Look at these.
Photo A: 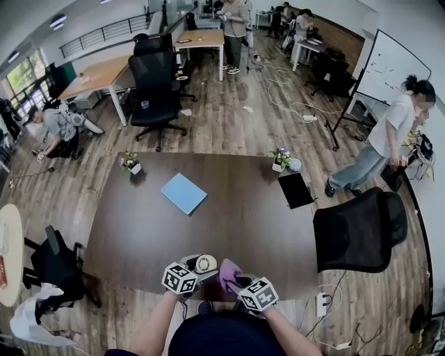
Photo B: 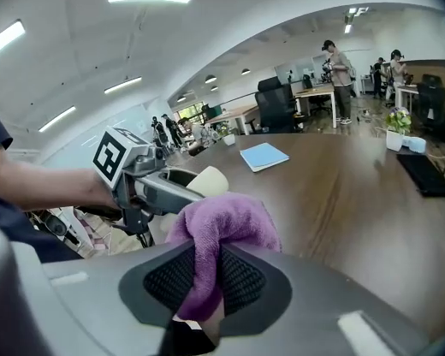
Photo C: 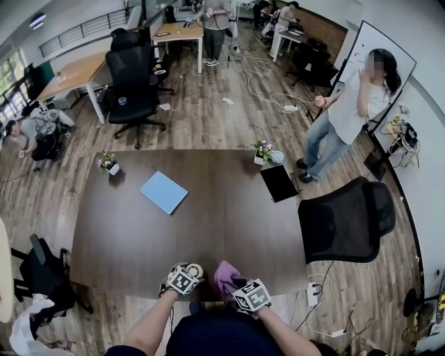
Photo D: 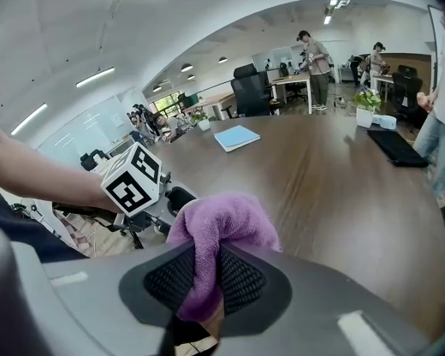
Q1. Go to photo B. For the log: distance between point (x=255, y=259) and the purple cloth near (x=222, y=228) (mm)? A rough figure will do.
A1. about 36 mm

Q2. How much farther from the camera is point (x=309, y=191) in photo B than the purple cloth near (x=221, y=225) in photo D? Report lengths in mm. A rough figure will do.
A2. 217 mm

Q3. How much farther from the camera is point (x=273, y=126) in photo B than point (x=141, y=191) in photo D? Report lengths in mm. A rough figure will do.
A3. 1621 mm

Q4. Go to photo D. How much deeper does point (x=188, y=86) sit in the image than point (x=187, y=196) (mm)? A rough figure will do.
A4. about 4344 mm

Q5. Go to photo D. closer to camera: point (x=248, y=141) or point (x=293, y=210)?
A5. point (x=293, y=210)

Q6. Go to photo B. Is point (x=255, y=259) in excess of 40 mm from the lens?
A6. yes

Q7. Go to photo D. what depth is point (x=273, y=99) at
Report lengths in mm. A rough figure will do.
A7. about 2052 mm

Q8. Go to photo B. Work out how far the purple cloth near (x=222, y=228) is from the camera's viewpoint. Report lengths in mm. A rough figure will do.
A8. about 100 mm

